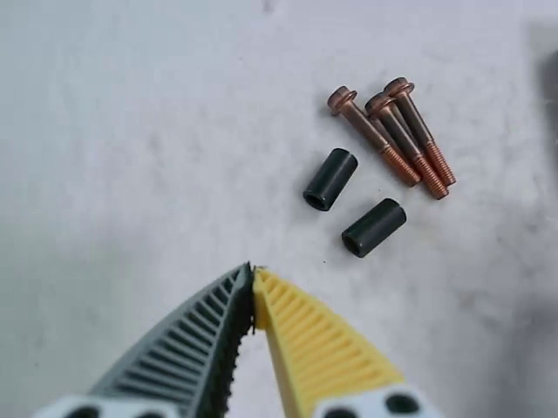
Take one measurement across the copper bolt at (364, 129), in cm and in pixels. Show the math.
True size: about 7.2 cm
Edges: (335, 90), (404, 182)
Size in pixels = sqrt((404 - 335)^2 + (182 - 90)^2) = 115 px
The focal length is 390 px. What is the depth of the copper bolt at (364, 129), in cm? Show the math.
Depth = focal length * true size / size in pixels = 390 * 7.2 / 115 = 24.4 cm
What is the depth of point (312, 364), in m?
0.09
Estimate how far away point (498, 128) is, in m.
0.26
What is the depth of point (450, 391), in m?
0.20
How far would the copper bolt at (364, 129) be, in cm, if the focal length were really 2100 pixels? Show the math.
Depth = focal length * true size / size in pixels = 2100 * 7.2 / 115 = 131.5 cm
